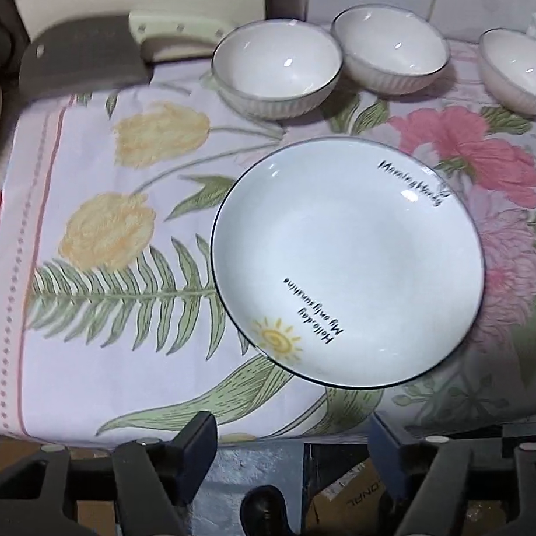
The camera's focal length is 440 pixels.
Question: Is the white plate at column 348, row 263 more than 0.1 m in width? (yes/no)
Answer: yes

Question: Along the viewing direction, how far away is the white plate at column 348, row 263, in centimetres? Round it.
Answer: 33 cm

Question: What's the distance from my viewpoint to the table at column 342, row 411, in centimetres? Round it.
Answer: 33 cm

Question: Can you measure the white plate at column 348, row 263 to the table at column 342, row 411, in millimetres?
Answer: 113 mm

